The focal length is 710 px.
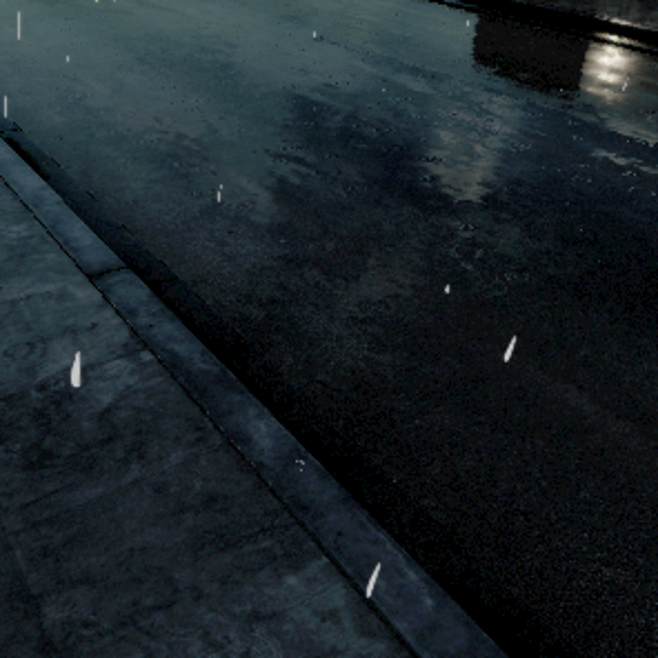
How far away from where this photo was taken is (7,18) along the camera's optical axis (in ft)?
55.6

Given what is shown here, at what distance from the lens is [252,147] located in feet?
31.5

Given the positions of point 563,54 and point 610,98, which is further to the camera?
point 563,54

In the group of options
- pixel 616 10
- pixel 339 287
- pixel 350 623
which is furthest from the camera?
pixel 616 10

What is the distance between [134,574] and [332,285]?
3.53 m

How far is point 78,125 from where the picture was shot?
10.5 m

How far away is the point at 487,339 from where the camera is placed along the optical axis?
5.59 m

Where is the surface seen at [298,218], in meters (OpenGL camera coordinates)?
(-0.27, 1.07, -7.69)

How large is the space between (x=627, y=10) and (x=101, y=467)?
15695 millimetres

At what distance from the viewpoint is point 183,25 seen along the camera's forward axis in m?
16.2

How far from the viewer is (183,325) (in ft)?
17.6

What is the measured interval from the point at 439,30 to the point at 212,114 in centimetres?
681

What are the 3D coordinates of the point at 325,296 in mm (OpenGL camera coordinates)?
(-4, 238, -6270)

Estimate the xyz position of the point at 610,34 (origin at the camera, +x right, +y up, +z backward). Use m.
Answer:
(5.58, 5.65, -14.63)

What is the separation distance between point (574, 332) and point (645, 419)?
115 centimetres

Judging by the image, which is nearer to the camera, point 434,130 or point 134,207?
point 134,207

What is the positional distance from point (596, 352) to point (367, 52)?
10084mm

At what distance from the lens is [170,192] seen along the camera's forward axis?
27.6ft

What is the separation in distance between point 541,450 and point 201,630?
2.43 m

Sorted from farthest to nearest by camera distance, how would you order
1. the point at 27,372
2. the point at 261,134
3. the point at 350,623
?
the point at 261,134
the point at 27,372
the point at 350,623

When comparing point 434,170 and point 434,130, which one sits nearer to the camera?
point 434,170

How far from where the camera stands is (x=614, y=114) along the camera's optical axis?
10500 millimetres

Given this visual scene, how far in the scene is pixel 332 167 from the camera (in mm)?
8935
